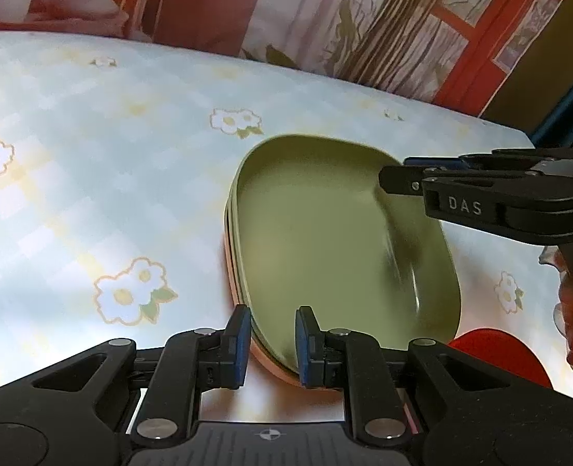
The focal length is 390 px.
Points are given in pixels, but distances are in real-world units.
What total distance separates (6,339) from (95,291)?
5.9 cm

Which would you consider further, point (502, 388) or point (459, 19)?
point (459, 19)

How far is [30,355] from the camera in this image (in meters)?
0.160

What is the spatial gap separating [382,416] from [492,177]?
0.152 meters

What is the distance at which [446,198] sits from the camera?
182mm

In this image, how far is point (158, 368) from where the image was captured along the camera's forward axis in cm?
8.2

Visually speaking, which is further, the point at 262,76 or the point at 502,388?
the point at 262,76

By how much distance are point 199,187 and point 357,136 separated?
173mm

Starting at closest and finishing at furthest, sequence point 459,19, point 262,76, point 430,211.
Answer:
point 430,211
point 262,76
point 459,19

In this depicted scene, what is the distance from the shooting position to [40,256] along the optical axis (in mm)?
190

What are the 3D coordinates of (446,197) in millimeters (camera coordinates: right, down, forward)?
(80, -17, 182)

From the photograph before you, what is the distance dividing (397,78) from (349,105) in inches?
6.19

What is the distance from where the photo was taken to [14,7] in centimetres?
31.7

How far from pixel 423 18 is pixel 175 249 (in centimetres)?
41.6

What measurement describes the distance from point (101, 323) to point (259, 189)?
0.114 meters

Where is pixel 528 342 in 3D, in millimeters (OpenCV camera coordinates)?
(215, 98, 286)

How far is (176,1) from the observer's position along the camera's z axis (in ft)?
1.252

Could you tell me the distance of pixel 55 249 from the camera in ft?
0.642

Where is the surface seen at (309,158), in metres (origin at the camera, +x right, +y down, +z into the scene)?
(0.014, -0.045, 0.233)

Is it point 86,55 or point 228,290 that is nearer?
point 228,290

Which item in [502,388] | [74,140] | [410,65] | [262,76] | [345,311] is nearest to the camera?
[502,388]

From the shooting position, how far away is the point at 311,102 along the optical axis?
369 mm

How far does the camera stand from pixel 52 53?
288mm
